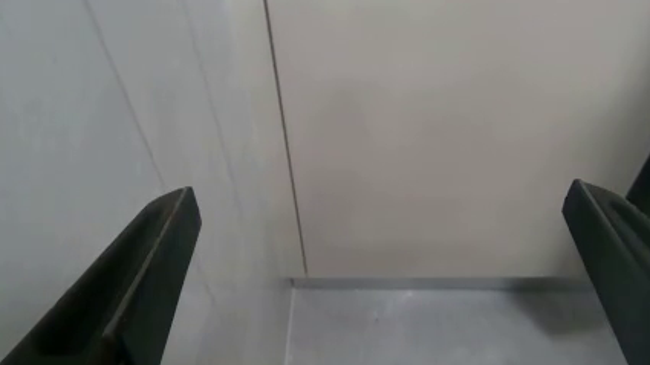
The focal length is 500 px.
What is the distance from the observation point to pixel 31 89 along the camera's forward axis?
17.6cm

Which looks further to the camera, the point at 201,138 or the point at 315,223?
the point at 315,223

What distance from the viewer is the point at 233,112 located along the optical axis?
0.42 metres

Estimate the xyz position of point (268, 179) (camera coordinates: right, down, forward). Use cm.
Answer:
(-6.2, -0.3, 56.0)

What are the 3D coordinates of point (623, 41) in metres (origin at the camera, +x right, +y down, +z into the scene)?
(0.258, -0.121, 0.427)

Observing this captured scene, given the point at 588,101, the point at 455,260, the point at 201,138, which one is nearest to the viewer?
the point at 201,138

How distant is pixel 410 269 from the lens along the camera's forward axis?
0.69 m

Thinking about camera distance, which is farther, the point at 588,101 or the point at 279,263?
the point at 279,263

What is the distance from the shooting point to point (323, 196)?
57.9cm

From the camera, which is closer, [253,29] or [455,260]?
[253,29]

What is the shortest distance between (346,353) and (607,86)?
1.633ft

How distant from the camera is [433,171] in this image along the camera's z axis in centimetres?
54.5

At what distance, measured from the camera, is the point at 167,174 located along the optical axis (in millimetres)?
280

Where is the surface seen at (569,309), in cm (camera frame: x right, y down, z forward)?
(39.1, 20.2, 76.4)

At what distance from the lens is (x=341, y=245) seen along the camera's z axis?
648mm

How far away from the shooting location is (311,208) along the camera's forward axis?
0.60 meters

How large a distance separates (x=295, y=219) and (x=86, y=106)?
418 millimetres

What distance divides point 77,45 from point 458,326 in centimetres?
68.8

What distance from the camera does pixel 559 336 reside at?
731 millimetres

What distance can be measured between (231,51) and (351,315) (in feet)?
1.60

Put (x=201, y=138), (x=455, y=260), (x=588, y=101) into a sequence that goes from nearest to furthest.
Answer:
(x=201, y=138) → (x=588, y=101) → (x=455, y=260)

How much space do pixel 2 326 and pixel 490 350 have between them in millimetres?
688

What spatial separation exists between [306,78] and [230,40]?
7.9 centimetres
